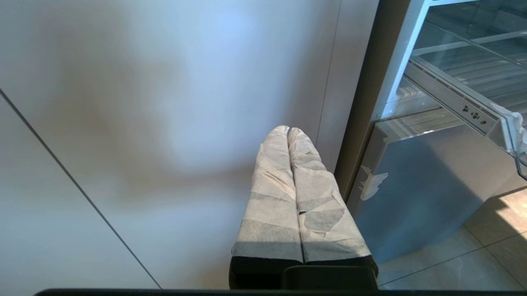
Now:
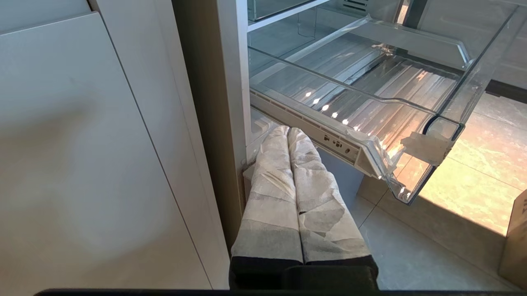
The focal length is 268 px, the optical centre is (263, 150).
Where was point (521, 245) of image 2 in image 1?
out of view
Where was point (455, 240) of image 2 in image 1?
[518, 259]
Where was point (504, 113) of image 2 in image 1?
out of view
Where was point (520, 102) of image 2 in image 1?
out of view
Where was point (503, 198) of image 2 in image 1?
out of view
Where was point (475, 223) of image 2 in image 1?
out of view
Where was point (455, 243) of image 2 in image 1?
[516, 262]
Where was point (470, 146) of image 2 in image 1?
out of view
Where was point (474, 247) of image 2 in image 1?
out of view
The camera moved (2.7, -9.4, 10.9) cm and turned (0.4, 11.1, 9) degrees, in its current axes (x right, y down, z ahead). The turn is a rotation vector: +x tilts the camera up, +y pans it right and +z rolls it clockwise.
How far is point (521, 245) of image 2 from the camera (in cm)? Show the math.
Match in image 1: out of view, so can't triangulate
Depth ≈ 101.4 cm
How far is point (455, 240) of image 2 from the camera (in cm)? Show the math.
Match in image 1: (518, 259)
Lens distortion: small
With the camera's turn undone = (518, 259) rotated by (-0.4, -11.1, -9) degrees = (445, 213)
Disparity in y = 213 - 240 = -27 px
Pixels from centre = 213 - 150 = 63 px
Depth = (focal length × move down - pixels from centre × move ahead) / disparity = (268 × (-9.4) - 63 × 10.9) / (-27) = (-2519.2 - 686.7) / (-27) = -3205.9 / (-27) = 118.7 cm
